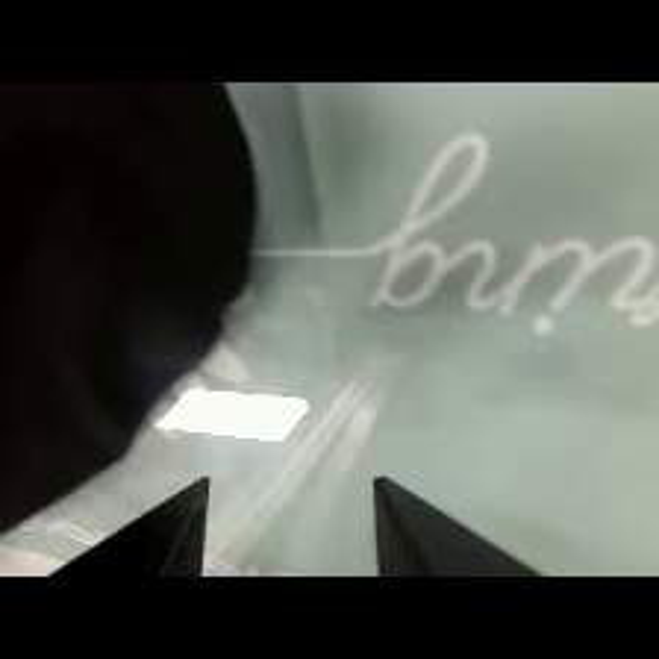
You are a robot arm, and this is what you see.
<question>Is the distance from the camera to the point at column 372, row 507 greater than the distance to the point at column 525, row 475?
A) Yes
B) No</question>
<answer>A) Yes</answer>
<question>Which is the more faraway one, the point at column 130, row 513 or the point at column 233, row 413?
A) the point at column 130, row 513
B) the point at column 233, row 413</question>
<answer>A) the point at column 130, row 513</answer>
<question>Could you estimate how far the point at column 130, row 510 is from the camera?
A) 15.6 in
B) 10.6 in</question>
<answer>B) 10.6 in</answer>
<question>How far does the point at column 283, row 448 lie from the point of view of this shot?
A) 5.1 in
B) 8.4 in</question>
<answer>B) 8.4 in</answer>
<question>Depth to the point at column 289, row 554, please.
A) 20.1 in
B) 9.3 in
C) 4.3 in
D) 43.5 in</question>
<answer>B) 9.3 in</answer>
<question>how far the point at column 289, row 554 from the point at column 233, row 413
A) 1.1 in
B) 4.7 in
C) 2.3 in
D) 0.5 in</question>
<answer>C) 2.3 in</answer>
